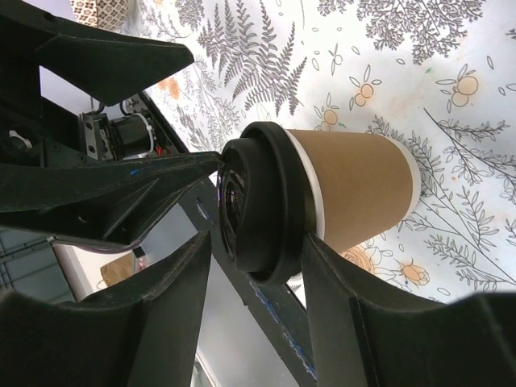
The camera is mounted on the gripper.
Would shoving the cup at <339, 185> leftward bring it closer to the middle of the picture?
[1] no
[2] yes
Answer: 2
If the gripper is at the image centre, which way, right or left, must it move in the image to reach the cup at <339, 185>?
[1] left
[2] right
Answer: 2
